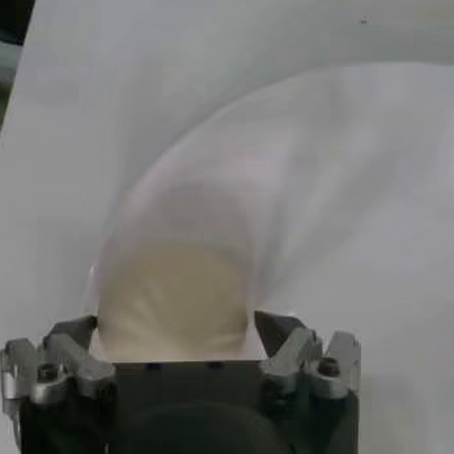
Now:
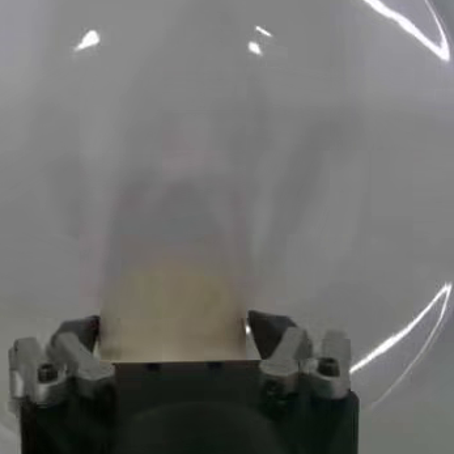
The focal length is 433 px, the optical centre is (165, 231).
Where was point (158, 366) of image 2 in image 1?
on the gripper
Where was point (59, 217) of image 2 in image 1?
hidden
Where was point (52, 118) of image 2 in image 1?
[253, 276]
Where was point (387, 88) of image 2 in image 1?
out of view
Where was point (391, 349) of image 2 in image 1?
out of view
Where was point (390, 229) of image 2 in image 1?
out of view
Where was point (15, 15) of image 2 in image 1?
[245, 176]
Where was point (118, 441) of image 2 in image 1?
on the gripper
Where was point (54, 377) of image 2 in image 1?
on the gripper
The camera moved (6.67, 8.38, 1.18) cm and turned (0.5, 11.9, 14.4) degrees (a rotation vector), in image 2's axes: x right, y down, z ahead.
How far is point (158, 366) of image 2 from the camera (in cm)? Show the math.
Match in image 1: it moves with the camera, so can't triangulate
Depth by eye ~ 16.2 cm
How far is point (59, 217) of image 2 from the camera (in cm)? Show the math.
Match in image 1: hidden, so can't triangulate
Depth by eye ~ 24.1 cm
